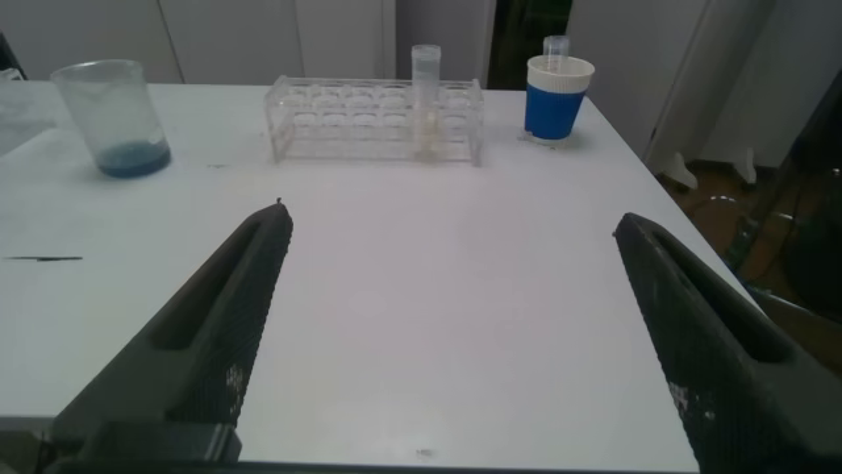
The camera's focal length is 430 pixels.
The blue paper cup: how wide?
~2.5 in.
Please, the length of the blue paper cup?
~4.0 in.
